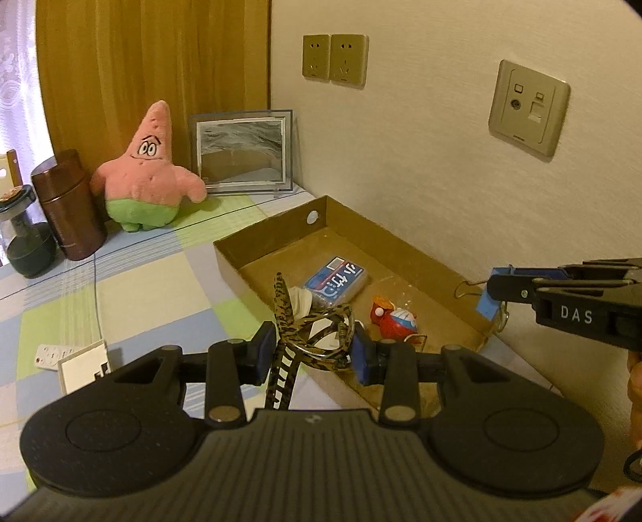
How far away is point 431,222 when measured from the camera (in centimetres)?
40.3

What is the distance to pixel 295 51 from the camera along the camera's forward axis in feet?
1.641

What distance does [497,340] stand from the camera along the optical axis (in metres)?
0.347

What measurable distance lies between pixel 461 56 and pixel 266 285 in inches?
15.63

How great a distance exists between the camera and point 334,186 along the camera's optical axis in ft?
1.852

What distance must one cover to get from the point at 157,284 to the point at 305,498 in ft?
1.468

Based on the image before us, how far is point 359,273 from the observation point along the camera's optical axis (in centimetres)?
40.2

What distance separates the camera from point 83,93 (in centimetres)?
38.1

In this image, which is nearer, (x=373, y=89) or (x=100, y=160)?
(x=373, y=89)

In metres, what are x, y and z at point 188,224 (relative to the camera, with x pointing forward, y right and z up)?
(0.537, -0.235, 0.058)

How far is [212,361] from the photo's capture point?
0.283 ft

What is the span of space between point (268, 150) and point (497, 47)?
468 millimetres

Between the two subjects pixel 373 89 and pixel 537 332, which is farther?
pixel 373 89

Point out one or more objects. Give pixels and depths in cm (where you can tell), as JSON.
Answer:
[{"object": "white plate", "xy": [82, 366], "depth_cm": 27.6}, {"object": "small remote", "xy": [50, 353]}, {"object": "pink star plush", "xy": [147, 173], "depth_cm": 45.5}, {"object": "blue packet", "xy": [335, 279], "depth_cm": 38.9}, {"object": "dark jar", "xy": [24, 241]}, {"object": "brown canister", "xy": [68, 205], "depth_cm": 39.8}]

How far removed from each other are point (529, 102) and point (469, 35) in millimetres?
106

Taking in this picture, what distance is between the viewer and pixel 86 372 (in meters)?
0.272

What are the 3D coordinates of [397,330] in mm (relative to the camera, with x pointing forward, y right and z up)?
(318, 95, -84)
